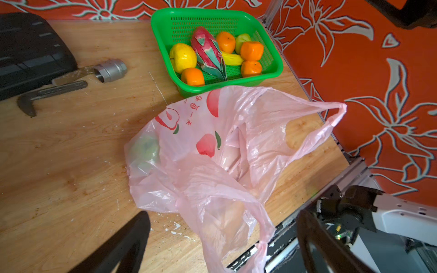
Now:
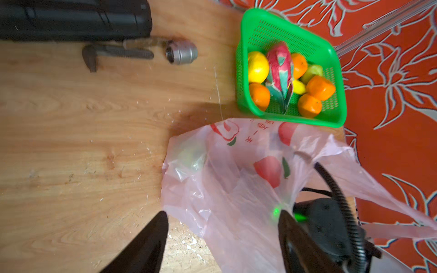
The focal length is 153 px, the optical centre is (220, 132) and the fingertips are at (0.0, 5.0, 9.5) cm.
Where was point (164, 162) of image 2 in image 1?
[126, 166]
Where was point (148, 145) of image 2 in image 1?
[105, 158]
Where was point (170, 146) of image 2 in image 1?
[126, 151]
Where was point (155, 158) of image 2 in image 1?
[115, 167]
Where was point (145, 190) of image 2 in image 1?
[113, 197]
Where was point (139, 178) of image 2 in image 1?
[104, 189]
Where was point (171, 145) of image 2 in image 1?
[127, 150]
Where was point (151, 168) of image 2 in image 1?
[113, 177]
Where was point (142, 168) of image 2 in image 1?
[105, 179]
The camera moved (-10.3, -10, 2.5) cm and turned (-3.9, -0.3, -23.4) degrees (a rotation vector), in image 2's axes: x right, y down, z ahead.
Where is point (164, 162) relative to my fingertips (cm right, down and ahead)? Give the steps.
Same point in image 1: (126, 166)
Lens distortion: small
With the camera's turn undone = (126, 166) rotated by (3.9, 0.3, 23.4) degrees = (124, 116)
Parallax in y = 116 − 162 = -46 px
Pixels from centre = 116 − 132 = -16 px
Depth = (focal length × move down − pixels from centre × move ahead) / parallax = (153 × (-10) − (-16) × 2.5) / (-46) = (-1530 − (-40)) / (-46) = -1490 / (-46) = 32.4 cm
Right of the camera ≈ -11.9 cm
Down from the camera ≈ 6.0 cm
From the fingertips = (right, down, depth) − fingertips = (-11.9, 6.0, 32.4) − (0.0, 5.0, 9.5) = (-11.9, 1.0, 22.9) cm
Is that point where the fingertips would close? no
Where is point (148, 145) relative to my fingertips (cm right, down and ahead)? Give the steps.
Same point in image 1: (105, 158)
Lens distortion: small
With the camera's turn undone = (105, 158) rotated by (3.9, 0.3, 23.4) degrees = (107, 100)
Parallax in y = 100 − 145 = -45 px
Pixels from centre = 100 − 132 = -32 px
Depth = (focal length × move down − pixels from centre × move ahead) / parallax = (153 × (-10) − (-32) × 2.5) / (-45) = (-1530 − (-80)) / (-45) = -1450 / (-45) = 32.2 cm
Right of the camera ≈ -15.3 cm
Down from the camera ≈ 2.7 cm
From the fingertips = (right, down, depth) − fingertips = (-15.3, 2.7, 32.2) − (0.0, 5.0, 9.5) = (-15.3, -2.3, 22.7) cm
Is that point where the fingertips would close? no
